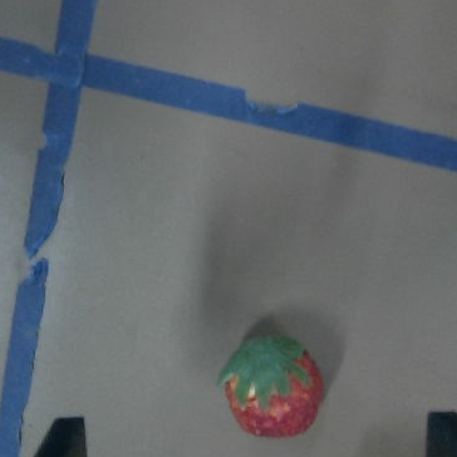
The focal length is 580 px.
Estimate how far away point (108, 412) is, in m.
0.210
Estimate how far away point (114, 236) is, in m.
0.191
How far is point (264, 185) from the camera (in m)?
0.186
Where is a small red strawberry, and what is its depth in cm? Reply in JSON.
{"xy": [270, 378], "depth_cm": 17.9}
